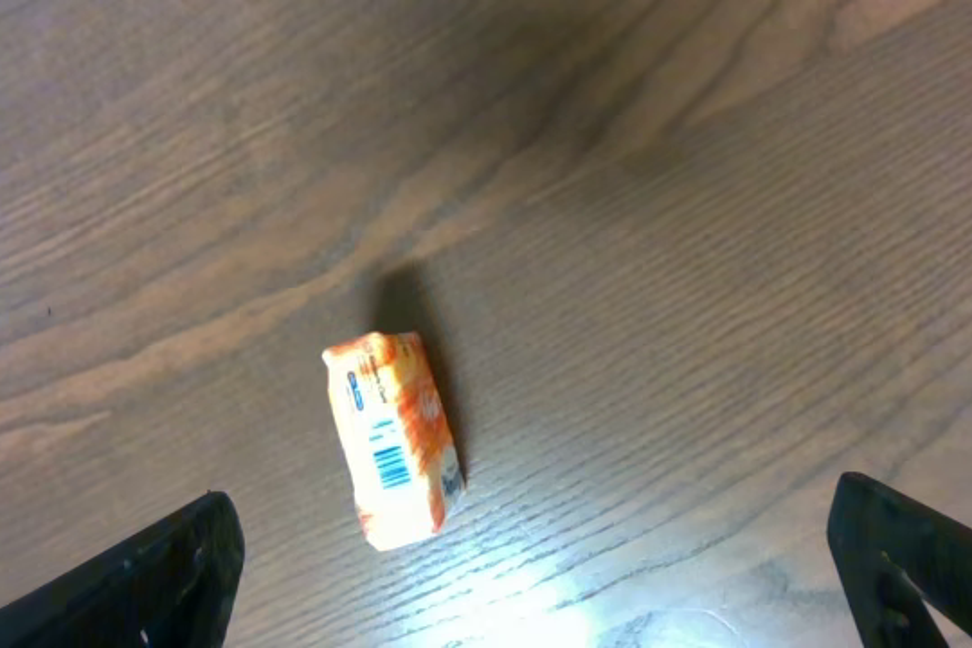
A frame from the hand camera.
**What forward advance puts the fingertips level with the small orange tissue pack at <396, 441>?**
9.7 centimetres or so.

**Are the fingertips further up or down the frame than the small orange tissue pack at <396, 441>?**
The fingertips are further down in the frame.

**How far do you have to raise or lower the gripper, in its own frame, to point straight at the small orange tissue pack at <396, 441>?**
Move 5.3 centimetres down.

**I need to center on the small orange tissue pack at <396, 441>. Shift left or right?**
My answer: left.

